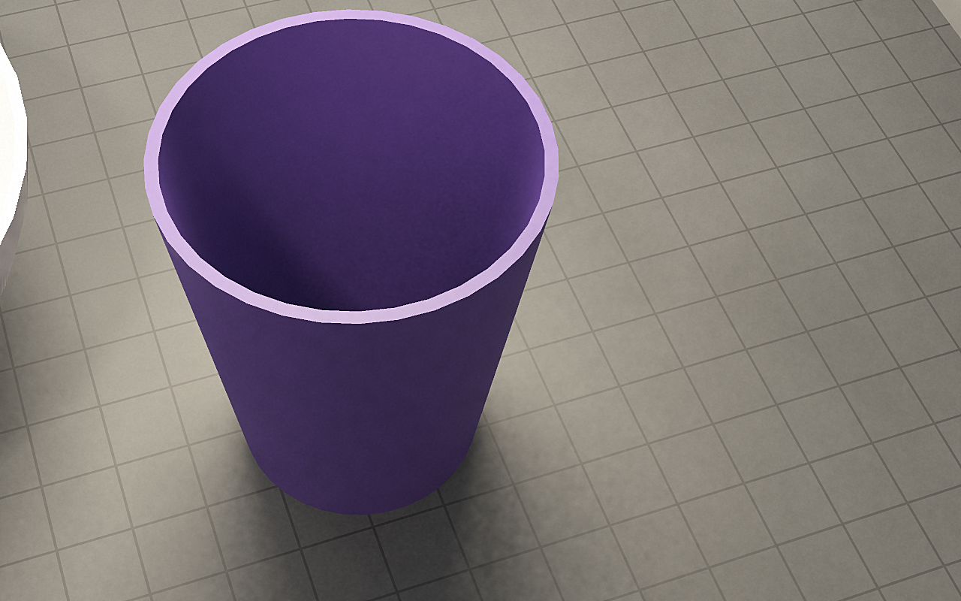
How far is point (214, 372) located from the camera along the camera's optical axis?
429 millimetres

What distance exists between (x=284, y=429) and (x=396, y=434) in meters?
0.03

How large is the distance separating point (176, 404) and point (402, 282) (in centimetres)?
6.8

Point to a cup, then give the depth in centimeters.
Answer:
(355, 220), 41.0 centimeters

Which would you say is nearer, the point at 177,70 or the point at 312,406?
the point at 312,406

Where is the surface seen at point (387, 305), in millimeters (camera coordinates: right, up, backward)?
(-25, -1, -432)

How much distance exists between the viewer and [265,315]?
0.32m

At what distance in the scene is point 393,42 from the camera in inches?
14.49

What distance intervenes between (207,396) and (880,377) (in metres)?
0.18

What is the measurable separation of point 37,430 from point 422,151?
127mm

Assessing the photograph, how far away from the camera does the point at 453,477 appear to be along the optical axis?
1.356ft

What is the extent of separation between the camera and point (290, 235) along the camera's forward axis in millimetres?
406

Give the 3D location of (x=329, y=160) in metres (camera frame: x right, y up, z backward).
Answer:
(-0.037, 0.035, -0.394)

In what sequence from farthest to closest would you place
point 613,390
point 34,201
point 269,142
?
point 34,201, point 613,390, point 269,142

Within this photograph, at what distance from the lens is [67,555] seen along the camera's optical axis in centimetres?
39.5

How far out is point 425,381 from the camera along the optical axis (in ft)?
1.13

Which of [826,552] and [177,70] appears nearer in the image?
[826,552]

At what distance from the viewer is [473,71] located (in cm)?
36.3
